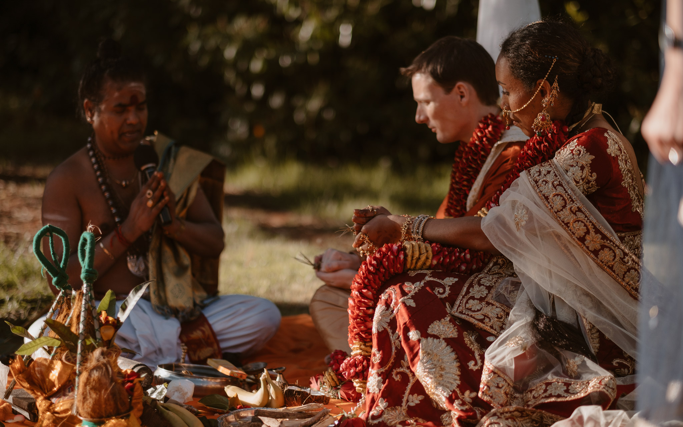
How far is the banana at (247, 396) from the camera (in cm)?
288.1
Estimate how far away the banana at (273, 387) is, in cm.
288.1
